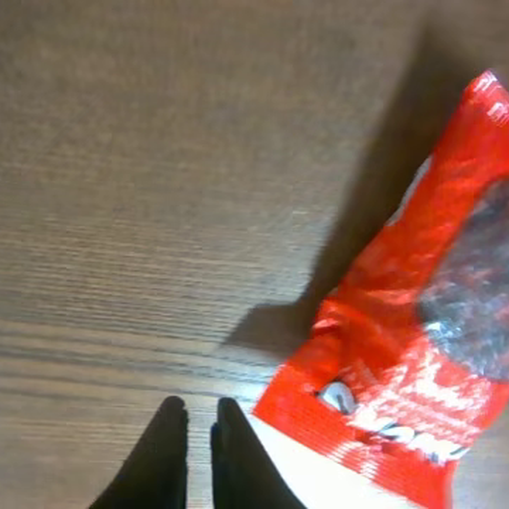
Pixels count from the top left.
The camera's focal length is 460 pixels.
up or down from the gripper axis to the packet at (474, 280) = down
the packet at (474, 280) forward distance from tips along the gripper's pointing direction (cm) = 10
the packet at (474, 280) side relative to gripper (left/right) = right
